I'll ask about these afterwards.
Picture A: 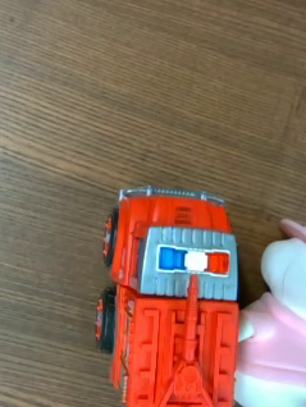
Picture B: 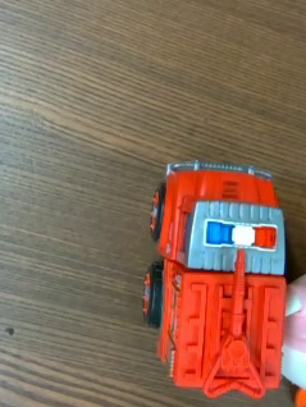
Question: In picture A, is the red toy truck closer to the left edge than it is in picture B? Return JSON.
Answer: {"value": "yes"}

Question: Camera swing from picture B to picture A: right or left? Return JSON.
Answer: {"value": "right"}

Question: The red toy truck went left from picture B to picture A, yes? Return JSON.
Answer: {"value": "yes"}

